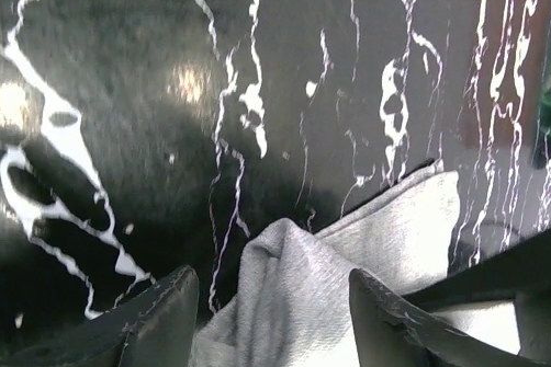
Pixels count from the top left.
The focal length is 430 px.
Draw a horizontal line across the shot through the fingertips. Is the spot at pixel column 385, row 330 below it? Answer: yes
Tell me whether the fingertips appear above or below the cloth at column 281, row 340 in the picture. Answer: above
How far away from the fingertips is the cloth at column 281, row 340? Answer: 2.5 cm
